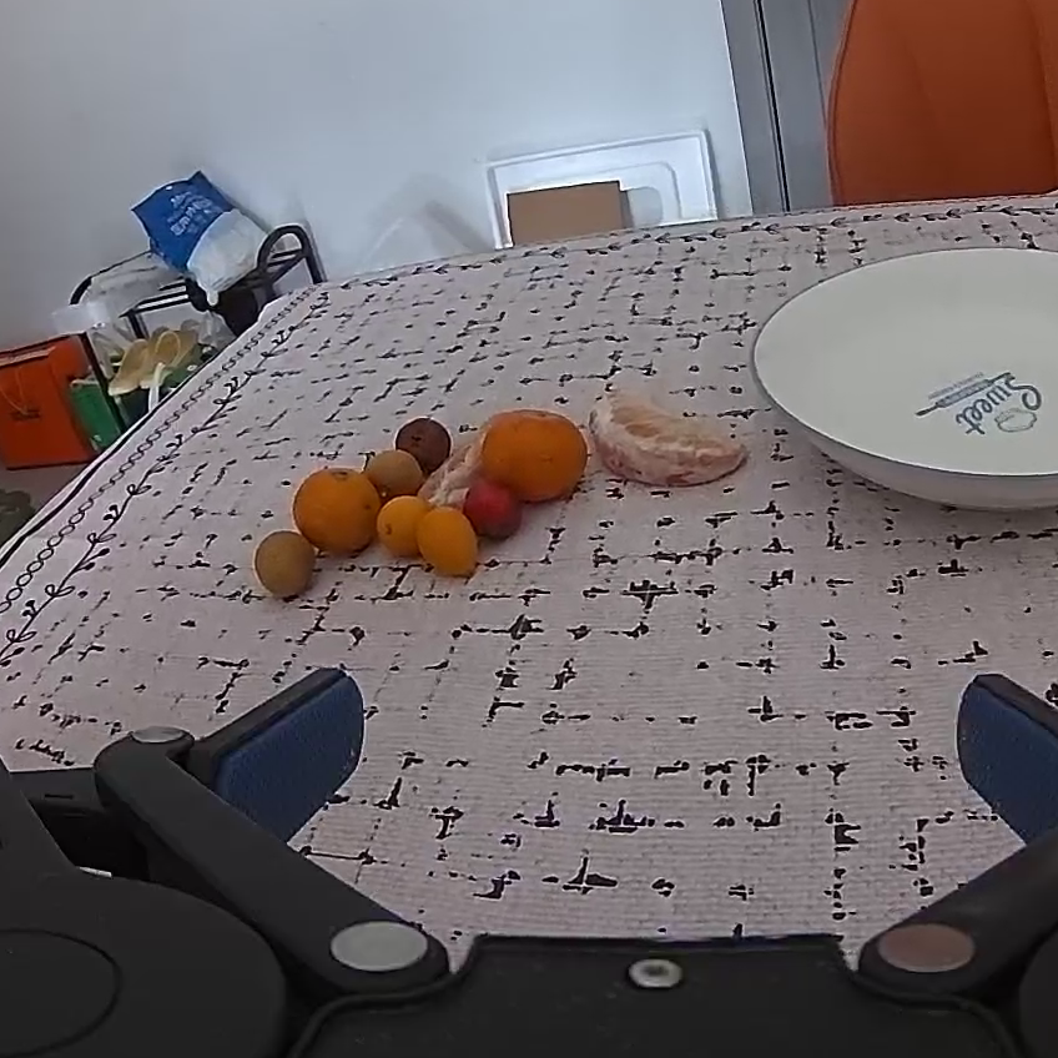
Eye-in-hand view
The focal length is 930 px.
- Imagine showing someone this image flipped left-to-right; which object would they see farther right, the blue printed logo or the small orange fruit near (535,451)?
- the small orange fruit
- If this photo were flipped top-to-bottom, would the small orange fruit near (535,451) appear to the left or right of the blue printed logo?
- left
